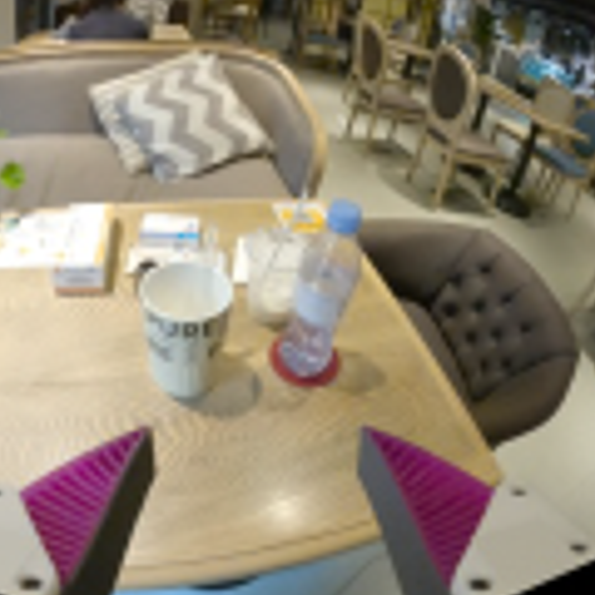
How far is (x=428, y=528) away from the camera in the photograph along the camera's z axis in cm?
9.2

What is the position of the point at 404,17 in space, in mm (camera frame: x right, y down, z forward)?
(1817, -4423, 5728)

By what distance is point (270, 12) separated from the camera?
5480mm

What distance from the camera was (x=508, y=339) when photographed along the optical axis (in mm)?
867

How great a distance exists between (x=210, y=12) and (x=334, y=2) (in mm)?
2259

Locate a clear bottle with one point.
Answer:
[319,285]

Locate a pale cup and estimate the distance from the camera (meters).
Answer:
[185,324], 0.380 meters

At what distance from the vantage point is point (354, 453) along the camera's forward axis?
45.5 centimetres

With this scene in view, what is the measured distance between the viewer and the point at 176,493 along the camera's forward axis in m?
0.379

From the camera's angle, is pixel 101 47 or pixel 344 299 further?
pixel 101 47

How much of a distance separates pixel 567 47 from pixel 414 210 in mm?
5460

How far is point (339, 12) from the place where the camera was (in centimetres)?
560.1

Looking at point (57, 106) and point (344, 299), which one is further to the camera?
point (57, 106)

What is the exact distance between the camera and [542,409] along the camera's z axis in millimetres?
660

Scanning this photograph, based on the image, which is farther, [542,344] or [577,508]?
[577,508]

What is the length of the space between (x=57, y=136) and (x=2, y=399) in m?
1.305

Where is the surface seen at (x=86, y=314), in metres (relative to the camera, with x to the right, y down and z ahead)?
(-0.275, 0.026, 0.522)

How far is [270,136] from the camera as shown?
1.439 meters

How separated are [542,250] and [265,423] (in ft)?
8.933
